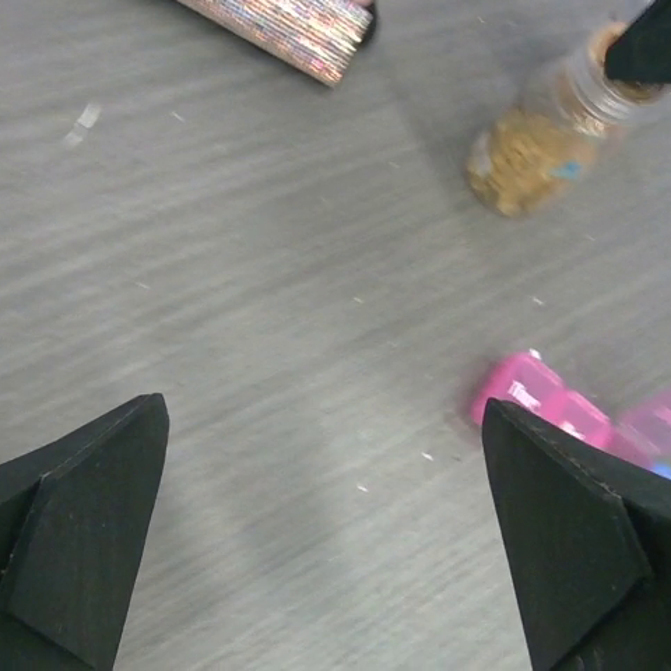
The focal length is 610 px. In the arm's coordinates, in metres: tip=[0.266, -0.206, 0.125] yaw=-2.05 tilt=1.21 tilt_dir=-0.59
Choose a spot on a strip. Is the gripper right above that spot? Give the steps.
Strip: at (291, 28)
Going straight down, the gripper lands at: (249, 463)
Offset right in the image ≈ 0.005 m
Offset up in the image ≈ 0.194 m
Image right, in the arm's axes = (cos(yaw), sin(yaw)) = (cos(-2.05), sin(-2.05)) = (-0.461, -0.887)
Image up, in the arm's axes = (-sin(yaw), cos(yaw)) = (0.887, -0.461)
Move = offset right * image right + offset up * image up = 0.005 * (-0.461, -0.887) + 0.194 * (0.887, -0.461) = (0.170, -0.094) m
Goal = tip + move = (0.266, -0.206) + (0.170, -0.094) = (0.436, -0.300) m
Length of the move = sqrt(0.170^2 + (-0.094)^2) = 0.194 m
Lined up (within 0.02 m)? 0.194 >= 0.02, so no
